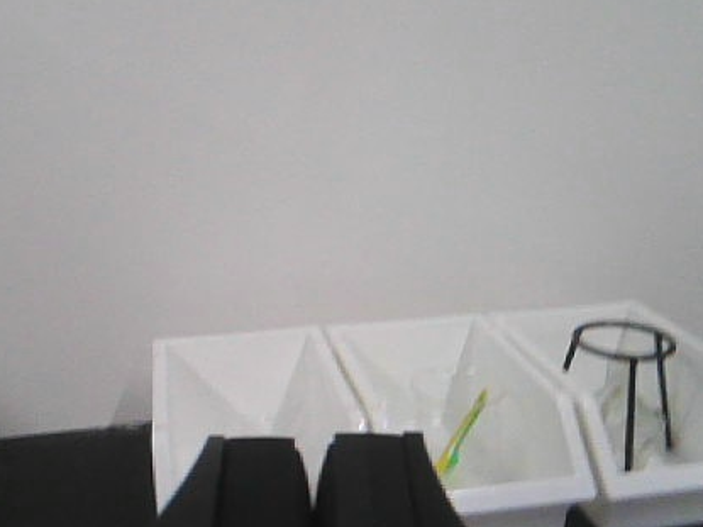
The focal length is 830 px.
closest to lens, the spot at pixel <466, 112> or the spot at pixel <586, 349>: spot at pixel <586, 349>
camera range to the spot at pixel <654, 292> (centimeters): 90.4
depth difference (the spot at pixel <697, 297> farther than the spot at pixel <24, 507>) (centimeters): 23.4
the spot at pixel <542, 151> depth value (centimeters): 82.9
